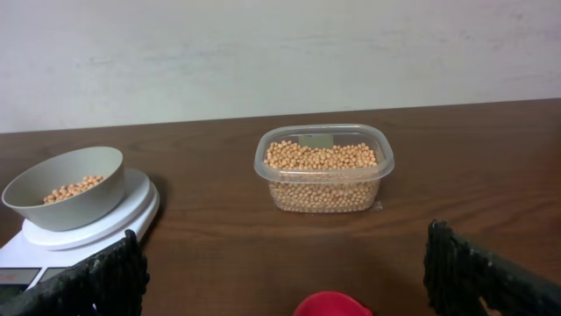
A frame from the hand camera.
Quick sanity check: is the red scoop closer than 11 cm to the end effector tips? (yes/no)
No

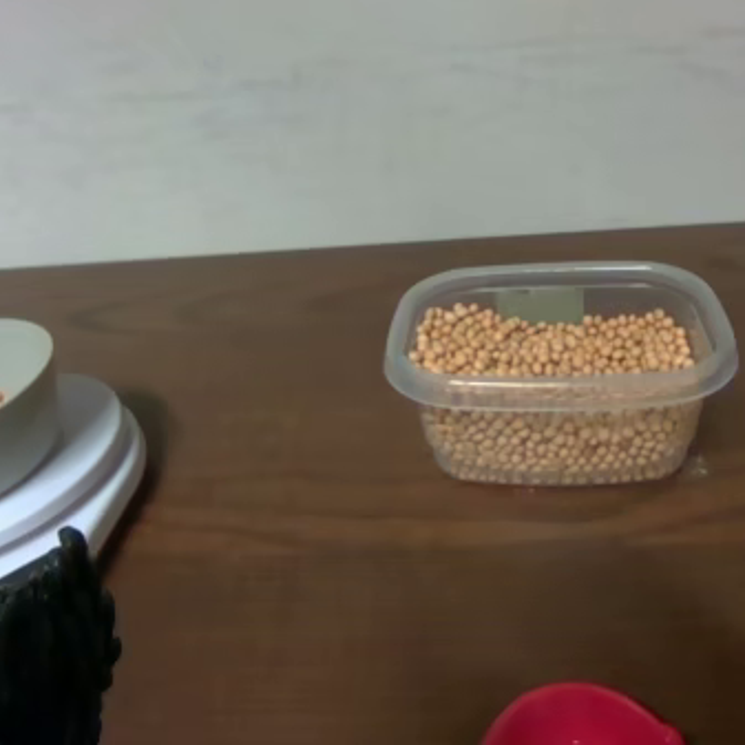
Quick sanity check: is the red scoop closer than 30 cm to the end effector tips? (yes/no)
Yes

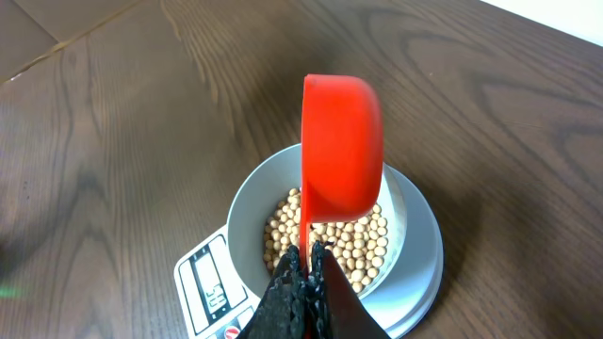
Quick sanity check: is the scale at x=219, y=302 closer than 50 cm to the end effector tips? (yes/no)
Yes

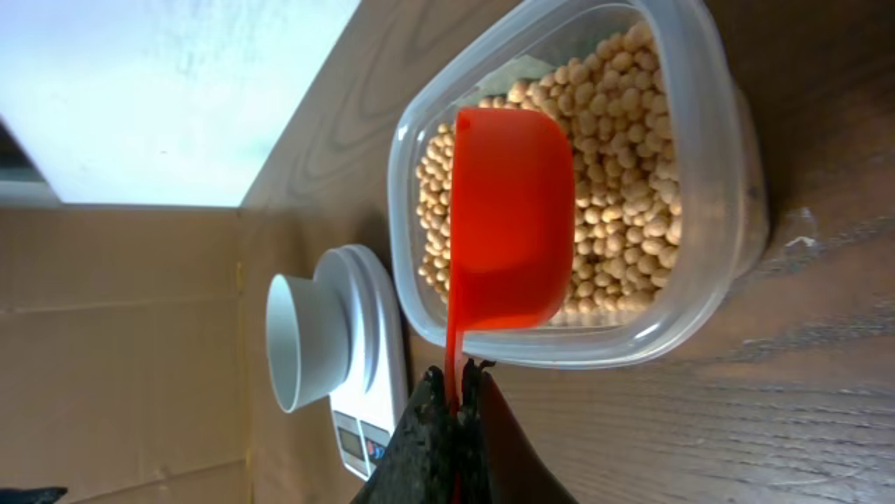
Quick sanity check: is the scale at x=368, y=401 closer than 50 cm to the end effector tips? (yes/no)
Yes

